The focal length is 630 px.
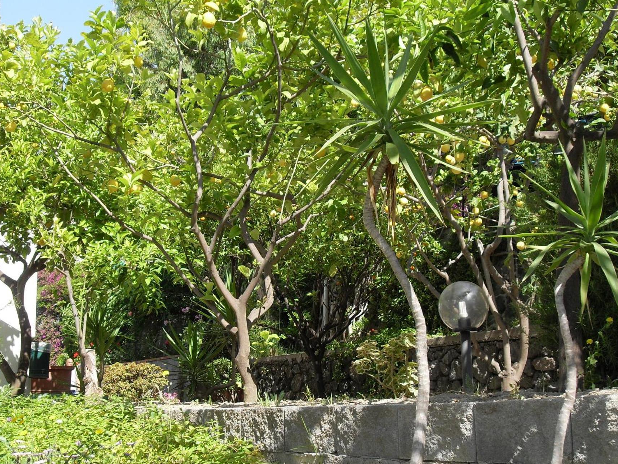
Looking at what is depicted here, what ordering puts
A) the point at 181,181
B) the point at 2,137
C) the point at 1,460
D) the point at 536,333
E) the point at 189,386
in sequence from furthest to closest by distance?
the point at 189,386
the point at 2,137
the point at 536,333
the point at 181,181
the point at 1,460

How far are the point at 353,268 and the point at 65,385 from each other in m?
5.97

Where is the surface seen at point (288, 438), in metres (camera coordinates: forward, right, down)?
(4.30, -0.14, 1.41)

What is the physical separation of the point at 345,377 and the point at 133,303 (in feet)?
21.6

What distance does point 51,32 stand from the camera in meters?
5.10

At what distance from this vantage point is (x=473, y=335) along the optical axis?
7441 millimetres

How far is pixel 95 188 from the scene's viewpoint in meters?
7.45

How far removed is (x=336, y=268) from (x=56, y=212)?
3476 millimetres

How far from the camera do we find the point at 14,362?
10.3m

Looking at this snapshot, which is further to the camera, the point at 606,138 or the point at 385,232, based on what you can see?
the point at 385,232

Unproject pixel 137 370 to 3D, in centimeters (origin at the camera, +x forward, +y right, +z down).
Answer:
(990, -269, 216)

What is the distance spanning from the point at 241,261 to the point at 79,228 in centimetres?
384

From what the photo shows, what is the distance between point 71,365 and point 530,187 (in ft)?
29.9

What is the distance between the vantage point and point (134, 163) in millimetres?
4884

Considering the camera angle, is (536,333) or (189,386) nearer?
(536,333)

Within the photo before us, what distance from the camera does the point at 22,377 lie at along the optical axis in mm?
8902

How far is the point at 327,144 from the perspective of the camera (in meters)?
2.49

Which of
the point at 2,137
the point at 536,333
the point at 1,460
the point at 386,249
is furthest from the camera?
the point at 2,137

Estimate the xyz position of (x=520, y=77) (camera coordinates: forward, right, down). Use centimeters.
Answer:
(434, 147, -107)

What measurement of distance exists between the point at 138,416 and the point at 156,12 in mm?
3206

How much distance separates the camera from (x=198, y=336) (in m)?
10.6

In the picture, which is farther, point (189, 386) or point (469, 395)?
point (189, 386)

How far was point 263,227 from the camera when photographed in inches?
353
